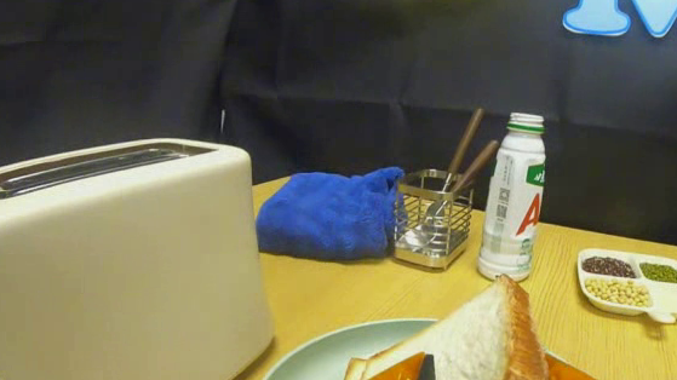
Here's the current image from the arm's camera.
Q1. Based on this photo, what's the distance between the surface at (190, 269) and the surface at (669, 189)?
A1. 655 mm

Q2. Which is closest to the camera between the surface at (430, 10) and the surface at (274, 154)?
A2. the surface at (430, 10)

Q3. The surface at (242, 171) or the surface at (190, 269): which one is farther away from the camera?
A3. the surface at (242, 171)

